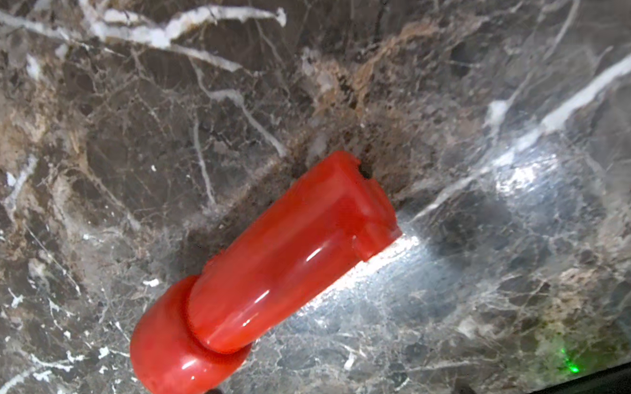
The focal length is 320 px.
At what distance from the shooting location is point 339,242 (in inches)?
4.03

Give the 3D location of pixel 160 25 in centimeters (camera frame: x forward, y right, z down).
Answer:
(13.2, -5.9, -6.1)

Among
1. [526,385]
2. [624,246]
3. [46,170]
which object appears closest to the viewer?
[624,246]

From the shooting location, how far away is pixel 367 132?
123mm

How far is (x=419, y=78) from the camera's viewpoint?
113 mm

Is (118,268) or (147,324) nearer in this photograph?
(147,324)

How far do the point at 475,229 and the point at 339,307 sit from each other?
7.0 cm

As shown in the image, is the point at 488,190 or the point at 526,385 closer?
the point at 488,190

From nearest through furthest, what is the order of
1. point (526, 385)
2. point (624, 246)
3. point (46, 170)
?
point (624, 246)
point (526, 385)
point (46, 170)

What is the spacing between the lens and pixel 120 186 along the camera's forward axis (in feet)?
0.53

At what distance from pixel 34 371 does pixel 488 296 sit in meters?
0.30

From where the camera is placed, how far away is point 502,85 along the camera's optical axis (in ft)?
0.35

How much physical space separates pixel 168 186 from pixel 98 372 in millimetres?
149

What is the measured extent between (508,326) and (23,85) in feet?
0.79

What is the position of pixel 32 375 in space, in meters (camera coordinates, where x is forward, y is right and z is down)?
(0.235, -0.201, 0.120)

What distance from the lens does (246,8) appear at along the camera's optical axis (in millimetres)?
122

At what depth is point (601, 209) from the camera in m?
0.11

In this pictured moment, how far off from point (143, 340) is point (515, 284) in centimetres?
15.6

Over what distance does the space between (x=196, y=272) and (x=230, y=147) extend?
0.07 metres

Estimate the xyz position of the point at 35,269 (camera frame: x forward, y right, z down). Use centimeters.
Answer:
(19.6, -16.3, 4.0)

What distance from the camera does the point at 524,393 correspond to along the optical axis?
0.14 meters

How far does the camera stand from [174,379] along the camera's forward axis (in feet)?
0.42

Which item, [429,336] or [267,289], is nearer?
[267,289]
